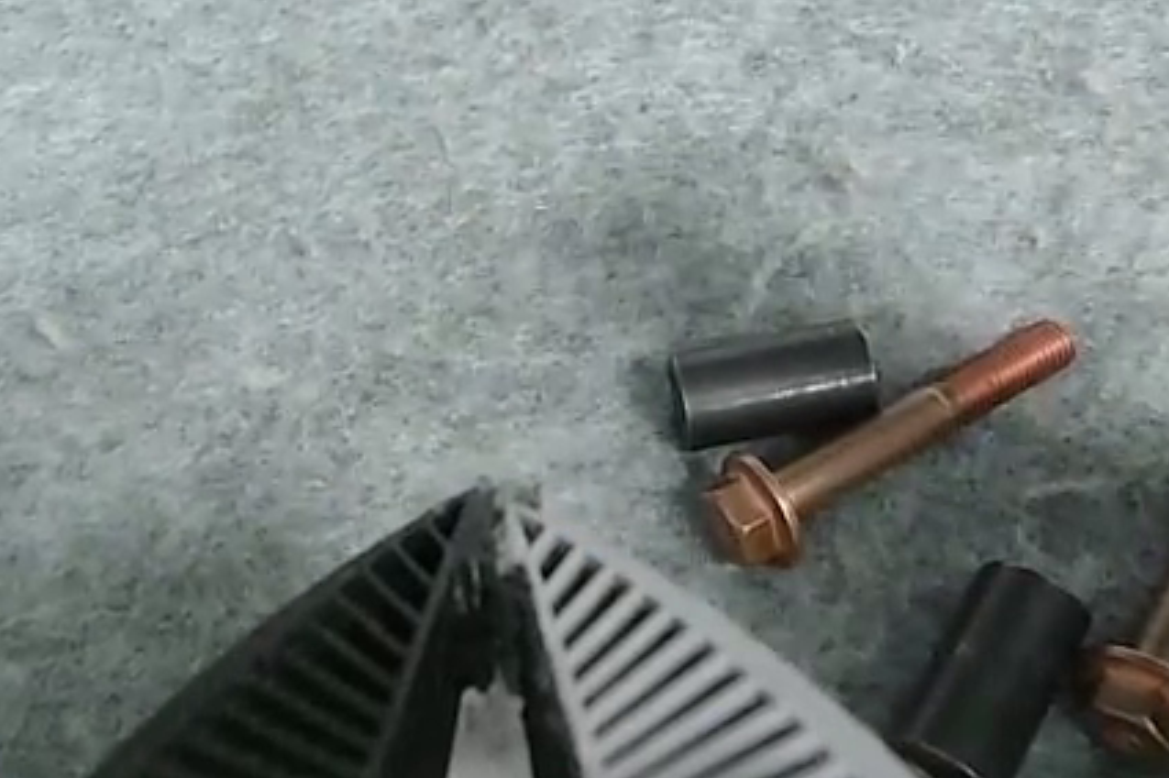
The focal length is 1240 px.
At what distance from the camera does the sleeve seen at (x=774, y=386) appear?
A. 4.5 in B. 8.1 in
B. 8.1 in
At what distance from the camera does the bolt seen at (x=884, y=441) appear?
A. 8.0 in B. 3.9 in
A. 8.0 in
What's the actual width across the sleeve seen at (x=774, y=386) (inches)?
0.7 in
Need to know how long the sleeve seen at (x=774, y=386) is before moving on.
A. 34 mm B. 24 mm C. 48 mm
A. 34 mm
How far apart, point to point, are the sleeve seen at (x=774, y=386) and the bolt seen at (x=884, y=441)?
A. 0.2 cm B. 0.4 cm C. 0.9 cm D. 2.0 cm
D. 2.0 cm
